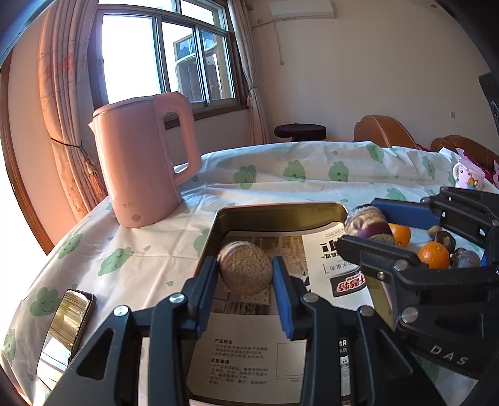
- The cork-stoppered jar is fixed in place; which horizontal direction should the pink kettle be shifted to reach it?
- right
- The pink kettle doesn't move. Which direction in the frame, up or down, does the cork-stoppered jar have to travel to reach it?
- up
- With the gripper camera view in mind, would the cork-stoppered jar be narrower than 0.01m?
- no
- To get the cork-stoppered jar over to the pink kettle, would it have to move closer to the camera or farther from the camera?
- farther
